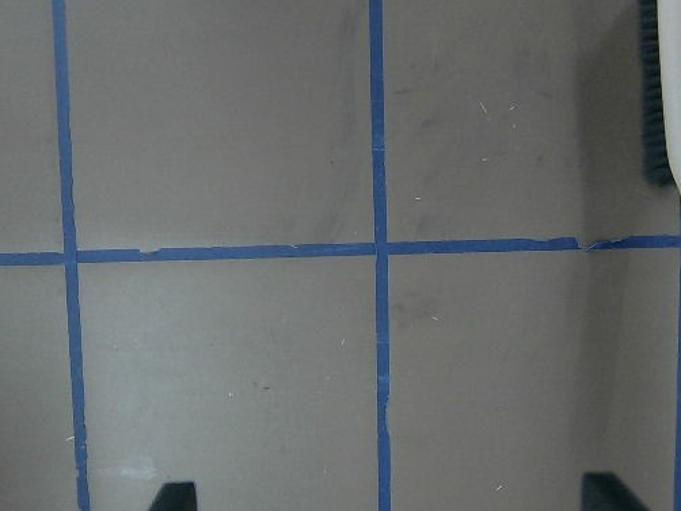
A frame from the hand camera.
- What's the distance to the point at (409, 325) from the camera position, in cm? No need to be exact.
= 50
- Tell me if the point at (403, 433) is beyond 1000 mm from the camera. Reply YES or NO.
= NO.
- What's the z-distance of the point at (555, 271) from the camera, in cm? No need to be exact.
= 49
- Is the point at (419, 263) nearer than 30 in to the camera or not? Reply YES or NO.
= YES.
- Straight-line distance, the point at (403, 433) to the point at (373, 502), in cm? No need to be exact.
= 6
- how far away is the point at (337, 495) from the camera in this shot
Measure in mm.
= 505
